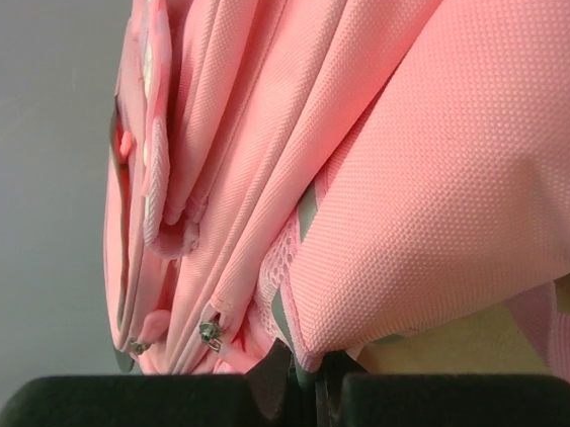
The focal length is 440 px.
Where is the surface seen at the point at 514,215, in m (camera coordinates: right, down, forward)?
(0.048, 0.000, 0.088)

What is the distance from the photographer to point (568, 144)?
8.1cm

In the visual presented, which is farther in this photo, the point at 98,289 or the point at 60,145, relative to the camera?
the point at 98,289

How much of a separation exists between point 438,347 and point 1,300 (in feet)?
2.134

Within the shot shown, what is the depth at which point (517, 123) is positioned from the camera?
8.1 centimetres

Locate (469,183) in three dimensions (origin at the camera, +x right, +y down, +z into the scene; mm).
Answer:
(37, -6, 85)

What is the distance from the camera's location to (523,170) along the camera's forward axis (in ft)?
0.272

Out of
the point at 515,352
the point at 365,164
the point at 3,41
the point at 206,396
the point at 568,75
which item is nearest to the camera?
the point at 206,396

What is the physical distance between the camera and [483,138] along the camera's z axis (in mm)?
83

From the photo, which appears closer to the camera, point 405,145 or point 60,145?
point 405,145

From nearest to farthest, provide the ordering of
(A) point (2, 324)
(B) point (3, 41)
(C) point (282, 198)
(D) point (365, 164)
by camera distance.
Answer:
(D) point (365, 164)
(C) point (282, 198)
(B) point (3, 41)
(A) point (2, 324)

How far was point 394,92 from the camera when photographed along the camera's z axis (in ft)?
0.312

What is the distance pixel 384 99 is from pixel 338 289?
4.4cm

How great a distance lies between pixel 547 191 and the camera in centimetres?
8.6

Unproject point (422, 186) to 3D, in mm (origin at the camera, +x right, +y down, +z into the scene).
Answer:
(29, -6, 89)

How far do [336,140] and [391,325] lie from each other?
0.048 metres

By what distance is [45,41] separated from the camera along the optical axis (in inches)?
22.08

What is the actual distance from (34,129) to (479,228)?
626mm

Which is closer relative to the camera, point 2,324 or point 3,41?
point 3,41

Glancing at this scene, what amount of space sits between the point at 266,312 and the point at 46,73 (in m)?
0.559

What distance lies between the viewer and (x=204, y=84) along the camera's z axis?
5.39 inches

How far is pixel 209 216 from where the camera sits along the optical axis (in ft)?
0.517

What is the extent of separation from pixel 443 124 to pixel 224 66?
0.072m
